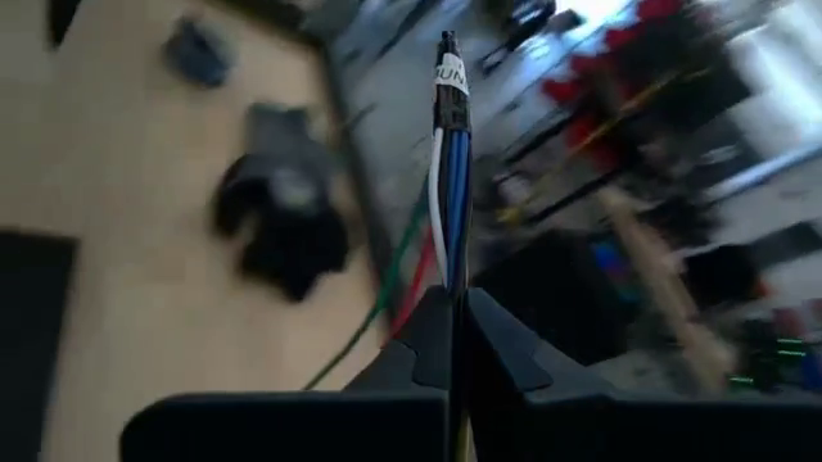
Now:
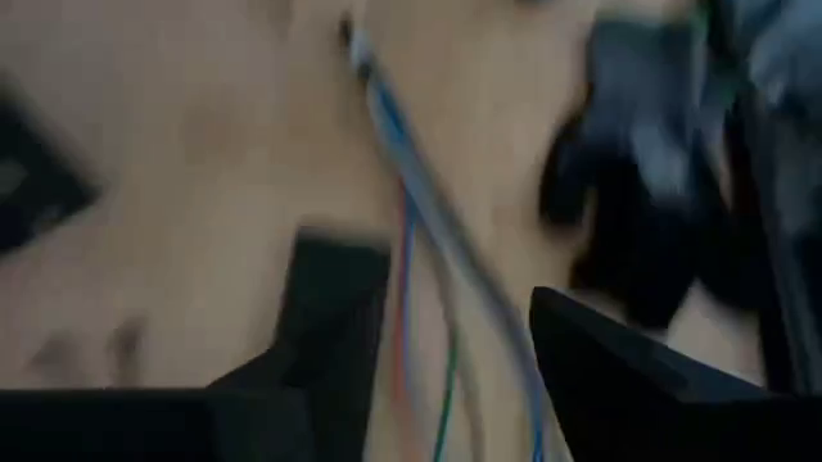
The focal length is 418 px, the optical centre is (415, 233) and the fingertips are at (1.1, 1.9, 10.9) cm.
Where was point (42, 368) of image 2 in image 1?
out of view
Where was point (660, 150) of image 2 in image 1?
[293, 181]
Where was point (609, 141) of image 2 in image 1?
[260, 178]
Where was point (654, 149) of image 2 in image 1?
[288, 181]
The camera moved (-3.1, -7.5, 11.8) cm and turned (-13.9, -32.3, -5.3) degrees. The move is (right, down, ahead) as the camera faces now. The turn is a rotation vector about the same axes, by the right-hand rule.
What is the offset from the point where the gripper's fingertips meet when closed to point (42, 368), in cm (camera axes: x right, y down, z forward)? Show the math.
In image 1: out of view, so can't triangulate
Depth ≈ 17.6 cm
Right of the camera ≈ -16.0 cm
Down from the camera ≈ 5.8 cm
From the fingertips = (right, down, depth) − fingertips = (-16.0, 5.8, 17.6) − (1.1, 1.9, 10.9) = (-17.1, 3.9, 6.7) cm
If I closed now, would that point be between the fingertips? no
